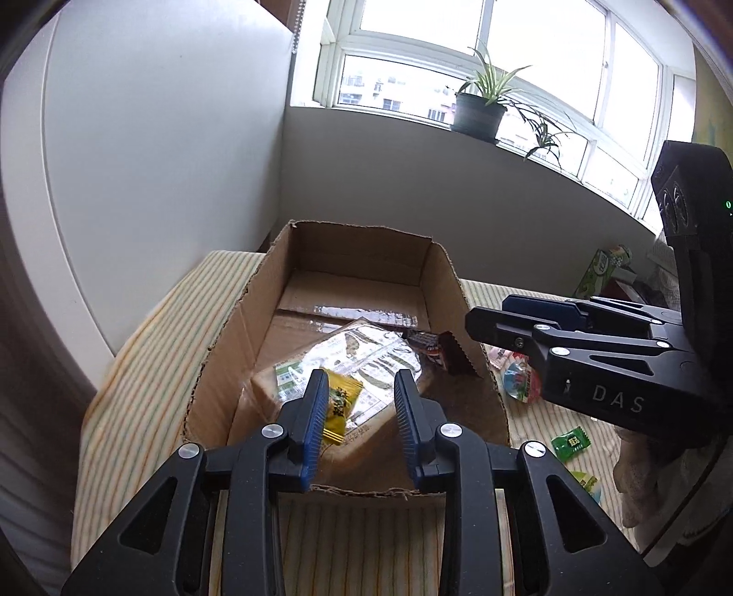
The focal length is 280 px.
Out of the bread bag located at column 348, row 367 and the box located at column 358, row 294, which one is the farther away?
the box
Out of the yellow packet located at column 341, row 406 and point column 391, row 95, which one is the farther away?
point column 391, row 95
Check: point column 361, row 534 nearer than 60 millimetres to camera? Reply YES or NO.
NO
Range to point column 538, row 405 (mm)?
218 millimetres
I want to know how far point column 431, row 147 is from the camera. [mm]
604 millimetres
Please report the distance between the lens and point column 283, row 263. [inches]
10.8 inches
